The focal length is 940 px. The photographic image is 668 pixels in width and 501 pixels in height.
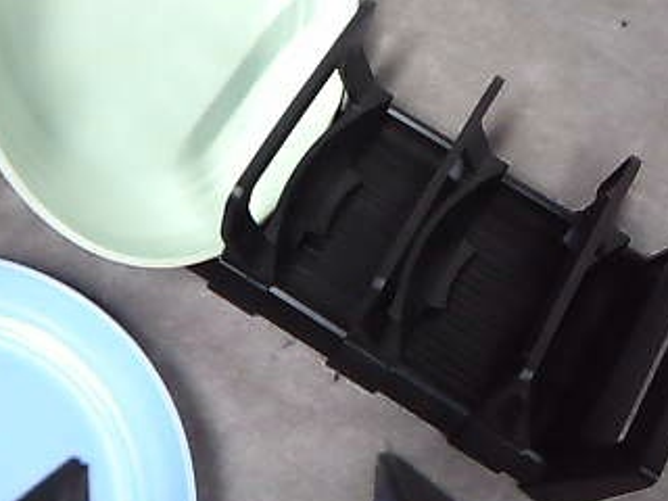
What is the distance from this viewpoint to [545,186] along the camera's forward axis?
1.464 ft

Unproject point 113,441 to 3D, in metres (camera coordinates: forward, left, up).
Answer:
(0.350, 0.083, -0.073)

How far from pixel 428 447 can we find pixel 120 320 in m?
0.136

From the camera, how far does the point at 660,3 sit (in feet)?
1.644

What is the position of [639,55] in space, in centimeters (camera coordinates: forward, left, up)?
(48.5, -14.9, 9.6)

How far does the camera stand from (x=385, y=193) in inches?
16.46

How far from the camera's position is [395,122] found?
1.388ft

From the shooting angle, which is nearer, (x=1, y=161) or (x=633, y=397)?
(x=1, y=161)

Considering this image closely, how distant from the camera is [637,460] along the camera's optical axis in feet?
1.060

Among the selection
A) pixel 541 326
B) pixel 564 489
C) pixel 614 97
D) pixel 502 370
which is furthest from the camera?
pixel 614 97

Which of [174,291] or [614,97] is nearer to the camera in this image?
[174,291]

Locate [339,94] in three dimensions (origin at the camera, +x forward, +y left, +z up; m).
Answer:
(0.406, -0.002, 0.067)

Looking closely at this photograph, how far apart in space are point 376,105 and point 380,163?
0.090 feet

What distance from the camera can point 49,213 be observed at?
301 millimetres

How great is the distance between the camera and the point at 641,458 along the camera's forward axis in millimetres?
322

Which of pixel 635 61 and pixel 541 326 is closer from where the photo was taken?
pixel 541 326

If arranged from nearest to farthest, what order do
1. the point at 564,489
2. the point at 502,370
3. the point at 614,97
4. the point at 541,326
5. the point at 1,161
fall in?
the point at 1,161 → the point at 541,326 → the point at 564,489 → the point at 502,370 → the point at 614,97

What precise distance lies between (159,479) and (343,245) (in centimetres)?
12.7

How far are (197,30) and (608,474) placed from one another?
0.225 m

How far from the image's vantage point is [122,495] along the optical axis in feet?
1.131

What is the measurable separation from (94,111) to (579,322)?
8.49 inches

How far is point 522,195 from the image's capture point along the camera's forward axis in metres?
0.419

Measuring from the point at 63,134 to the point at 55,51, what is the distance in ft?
0.095
